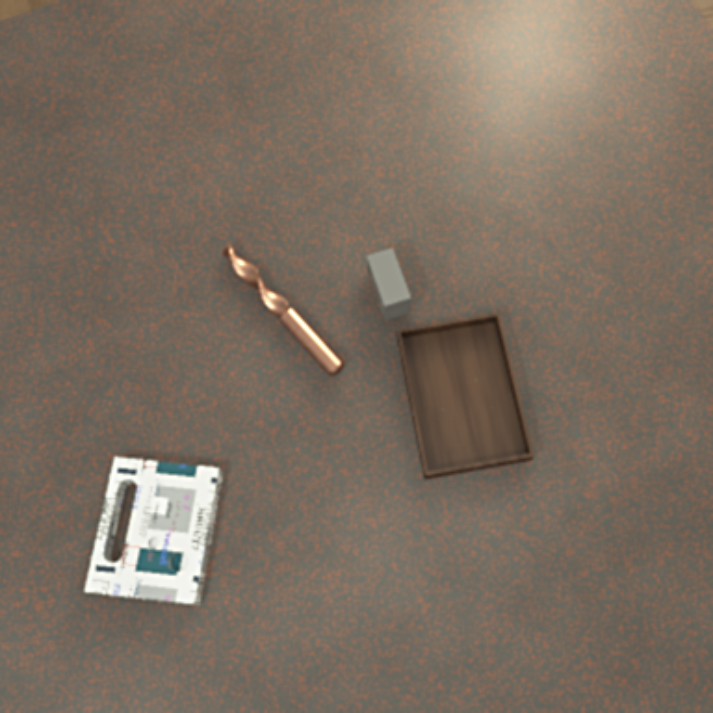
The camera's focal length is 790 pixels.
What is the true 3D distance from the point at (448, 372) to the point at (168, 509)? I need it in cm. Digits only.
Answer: 19.1
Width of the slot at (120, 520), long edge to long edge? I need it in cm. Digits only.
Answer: 1.2
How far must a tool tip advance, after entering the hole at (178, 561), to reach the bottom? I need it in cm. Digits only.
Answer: 0.4
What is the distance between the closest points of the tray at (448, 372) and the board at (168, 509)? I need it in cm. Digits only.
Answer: 12.1
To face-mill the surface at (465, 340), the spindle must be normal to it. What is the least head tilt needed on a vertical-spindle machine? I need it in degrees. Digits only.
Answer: 0
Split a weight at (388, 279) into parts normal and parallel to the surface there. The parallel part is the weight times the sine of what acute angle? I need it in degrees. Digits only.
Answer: 1
